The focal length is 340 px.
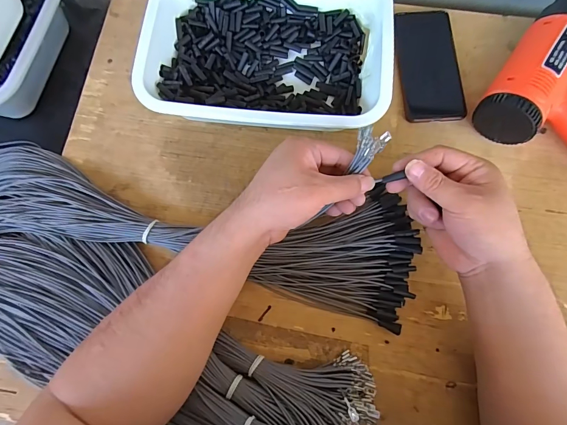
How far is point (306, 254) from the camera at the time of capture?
0.39 m

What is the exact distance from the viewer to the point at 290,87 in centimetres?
45.3

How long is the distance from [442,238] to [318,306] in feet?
0.51

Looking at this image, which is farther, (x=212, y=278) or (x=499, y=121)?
(x=499, y=121)

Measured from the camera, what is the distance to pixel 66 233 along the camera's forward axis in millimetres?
396

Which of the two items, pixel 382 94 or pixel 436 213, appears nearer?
pixel 436 213

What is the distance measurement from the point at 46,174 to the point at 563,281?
0.63 metres

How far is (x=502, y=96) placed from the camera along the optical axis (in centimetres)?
38.5

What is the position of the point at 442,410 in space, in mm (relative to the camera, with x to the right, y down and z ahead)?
(171, 213, 368)

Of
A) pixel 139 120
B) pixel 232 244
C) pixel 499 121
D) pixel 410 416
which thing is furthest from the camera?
pixel 139 120

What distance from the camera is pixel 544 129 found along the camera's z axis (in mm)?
445

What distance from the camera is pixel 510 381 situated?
1.022ft

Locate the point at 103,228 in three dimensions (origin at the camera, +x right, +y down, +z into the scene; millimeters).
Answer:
(-209, 18, 395)

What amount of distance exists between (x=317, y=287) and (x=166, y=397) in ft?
0.60

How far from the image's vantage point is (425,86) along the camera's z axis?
445mm

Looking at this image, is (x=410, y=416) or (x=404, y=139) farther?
(x=404, y=139)

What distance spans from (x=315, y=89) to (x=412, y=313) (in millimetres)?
305

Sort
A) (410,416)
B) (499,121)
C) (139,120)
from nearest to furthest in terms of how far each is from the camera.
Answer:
1. (410,416)
2. (499,121)
3. (139,120)

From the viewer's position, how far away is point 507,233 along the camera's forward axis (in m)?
0.30

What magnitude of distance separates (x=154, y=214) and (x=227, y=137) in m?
0.14

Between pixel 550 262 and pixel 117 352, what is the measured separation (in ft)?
1.57

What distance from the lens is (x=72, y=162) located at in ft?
1.43

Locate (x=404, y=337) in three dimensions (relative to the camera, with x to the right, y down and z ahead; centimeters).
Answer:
(13.6, 14.2, 38.6)
